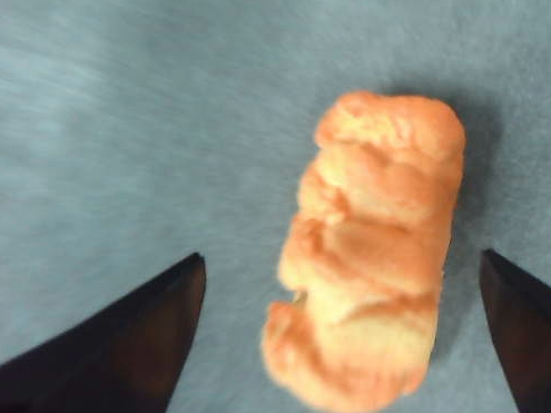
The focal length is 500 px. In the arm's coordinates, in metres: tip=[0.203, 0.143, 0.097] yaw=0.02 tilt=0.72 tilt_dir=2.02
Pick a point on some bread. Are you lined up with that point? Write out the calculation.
Bread: pixel (366, 244)
Spot straight below the gripper: (379, 272)
Error right in the image ≈ -0.004 m
Error up in the image ≈ 0.009 m
Image right, in the arm's axes = (cos(yaw), sin(yaw)) = (cos(0.02), sin(0.02)) = (1.000, 0.020)
Image up, in the arm's axes = (-sin(yaw), cos(yaw)) = (-0.020, 1.000)
Move = error right × image right + error up × image up = -0.004 × (1.000, 0.020) + 0.009 × (-0.020, 1.000) = (-0.004, 0.009) m
Goal = tip + move = (0.203, 0.143) + (-0.004, 0.009) = (0.199, 0.152) m
Distance to move = √((-0.004)² + 0.009²) = 0.010 m
Lined up (within 0.02 m)? 0.010 < 0.02, so yes
